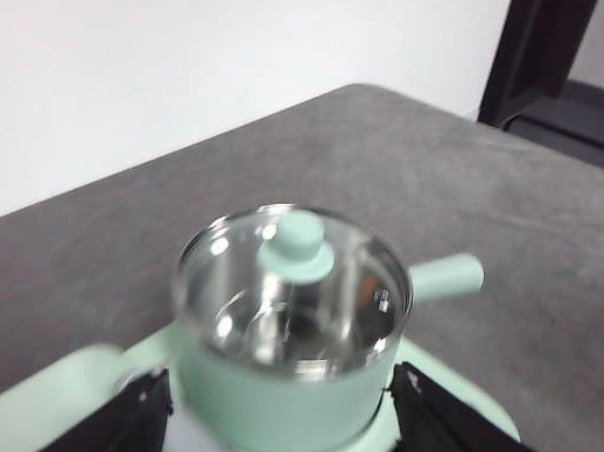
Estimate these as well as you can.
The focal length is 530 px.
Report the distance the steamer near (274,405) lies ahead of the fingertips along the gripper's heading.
155 mm
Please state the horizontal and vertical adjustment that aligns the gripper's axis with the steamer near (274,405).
6 mm left; 121 mm down
